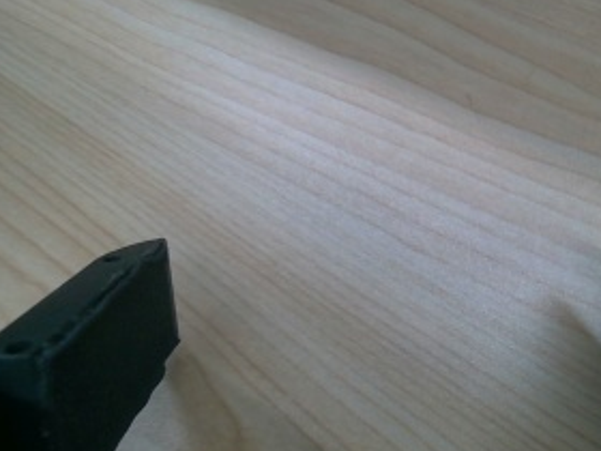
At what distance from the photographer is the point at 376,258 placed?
107 mm

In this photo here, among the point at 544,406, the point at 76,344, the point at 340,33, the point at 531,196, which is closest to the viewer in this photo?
the point at 76,344

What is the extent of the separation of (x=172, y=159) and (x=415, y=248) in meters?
0.066

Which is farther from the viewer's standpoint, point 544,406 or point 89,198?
point 89,198

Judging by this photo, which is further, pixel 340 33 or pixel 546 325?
pixel 340 33

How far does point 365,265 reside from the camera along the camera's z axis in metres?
0.107

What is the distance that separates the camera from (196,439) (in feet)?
0.311

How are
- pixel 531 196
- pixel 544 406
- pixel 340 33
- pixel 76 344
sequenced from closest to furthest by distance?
pixel 76 344, pixel 544 406, pixel 531 196, pixel 340 33

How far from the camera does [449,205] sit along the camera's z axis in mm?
111

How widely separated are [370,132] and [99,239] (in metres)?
0.072

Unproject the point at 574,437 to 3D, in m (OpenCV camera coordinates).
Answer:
(0.054, 0.042, 0.086)

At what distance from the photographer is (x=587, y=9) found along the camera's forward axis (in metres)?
0.134

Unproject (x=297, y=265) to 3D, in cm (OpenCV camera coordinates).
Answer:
(0.0, 0.9, 10.8)

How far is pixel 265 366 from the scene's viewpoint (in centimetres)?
9.9

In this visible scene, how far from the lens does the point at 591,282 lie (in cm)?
9.9

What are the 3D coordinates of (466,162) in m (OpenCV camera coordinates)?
(0.043, -0.016, 0.115)

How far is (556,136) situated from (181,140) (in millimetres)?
99

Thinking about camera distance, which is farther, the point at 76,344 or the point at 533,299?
the point at 533,299

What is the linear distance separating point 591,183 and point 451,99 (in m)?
0.042

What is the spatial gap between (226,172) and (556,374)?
8.9 centimetres

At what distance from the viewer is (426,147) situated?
0.119 metres

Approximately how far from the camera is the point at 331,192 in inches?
4.56
